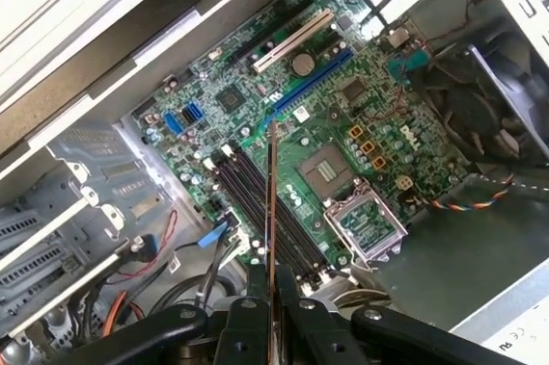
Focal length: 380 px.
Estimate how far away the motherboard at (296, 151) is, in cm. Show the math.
Actual span ≈ 24.3 cm
Edges: (212, 219), (423, 52)
Span in the image = √((423 - 212)² + (219 - 52)²) = 269 px
Depth = focal length · actual span / span in the image = 380 · 24.3 / 269 = 34.3 cm
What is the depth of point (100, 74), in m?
0.21
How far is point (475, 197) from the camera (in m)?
0.34
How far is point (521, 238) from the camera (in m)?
0.26
